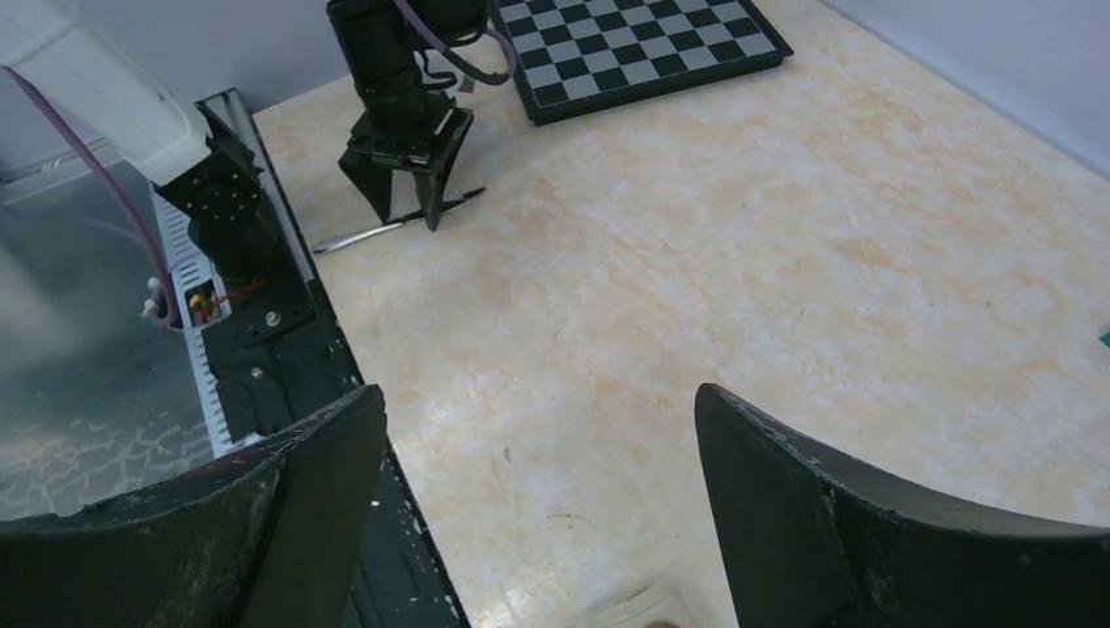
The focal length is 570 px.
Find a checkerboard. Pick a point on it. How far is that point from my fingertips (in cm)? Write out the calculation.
Where the fingertips would meet: pixel (540, 396), depth: about 14.9 cm
Checkerboard: pixel (610, 52), depth: about 67.1 cm
Ahead = object depth - fingertip depth = 67.1 - 14.9 = 52.2 cm
Right of the fingertips: about 7.0 cm
Down from the fingertips: about -33.6 cm
Straight-line distance = sqrt(ahead^2 + right^2 + down^2) = sqrt(52.2^2 + 7.0^2 + (-33.6)^2) = 62.5 cm
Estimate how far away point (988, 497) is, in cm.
40.3
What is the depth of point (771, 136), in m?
0.607
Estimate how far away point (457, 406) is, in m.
0.476
